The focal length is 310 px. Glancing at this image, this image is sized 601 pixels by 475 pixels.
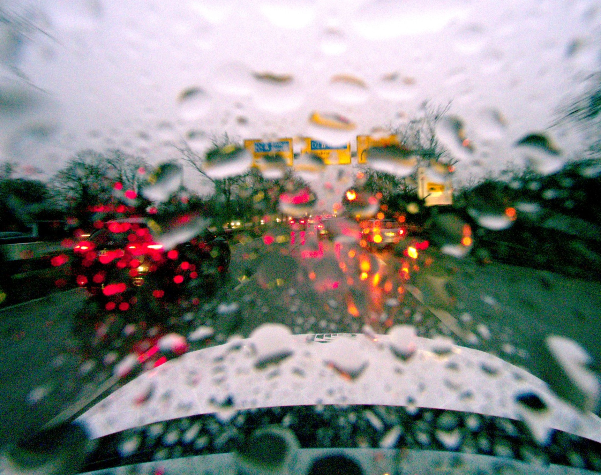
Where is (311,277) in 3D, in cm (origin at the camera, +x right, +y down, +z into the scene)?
(85, 268, 2171)

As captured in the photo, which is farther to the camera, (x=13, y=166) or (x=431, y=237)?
(x=13, y=166)

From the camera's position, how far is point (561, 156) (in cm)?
2647

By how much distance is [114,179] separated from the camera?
46.2 metres

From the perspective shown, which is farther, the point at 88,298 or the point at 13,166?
the point at 13,166

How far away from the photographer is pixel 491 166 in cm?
1912

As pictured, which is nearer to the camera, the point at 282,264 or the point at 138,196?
the point at 282,264

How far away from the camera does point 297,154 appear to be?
21303mm

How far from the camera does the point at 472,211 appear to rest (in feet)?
65.8

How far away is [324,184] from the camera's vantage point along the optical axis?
70.3ft

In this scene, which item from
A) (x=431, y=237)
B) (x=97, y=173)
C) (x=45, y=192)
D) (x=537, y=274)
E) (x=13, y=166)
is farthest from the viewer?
(x=97, y=173)

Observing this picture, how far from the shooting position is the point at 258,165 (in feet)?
70.7

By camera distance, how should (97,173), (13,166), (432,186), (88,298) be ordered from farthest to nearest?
(97,173)
(13,166)
(432,186)
(88,298)

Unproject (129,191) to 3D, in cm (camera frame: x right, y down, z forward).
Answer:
(-2527, -687, 4820)

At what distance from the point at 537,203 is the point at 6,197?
51.3 meters

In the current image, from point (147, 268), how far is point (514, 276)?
27.2 ft

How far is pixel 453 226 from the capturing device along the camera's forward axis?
17.1 meters

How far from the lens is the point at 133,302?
555cm

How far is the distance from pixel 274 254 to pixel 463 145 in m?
14.9

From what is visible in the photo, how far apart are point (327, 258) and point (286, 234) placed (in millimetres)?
3356

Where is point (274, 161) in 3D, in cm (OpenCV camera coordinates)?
(-171, -526, 2143)

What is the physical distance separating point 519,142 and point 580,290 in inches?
635

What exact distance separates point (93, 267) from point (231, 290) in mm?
2491
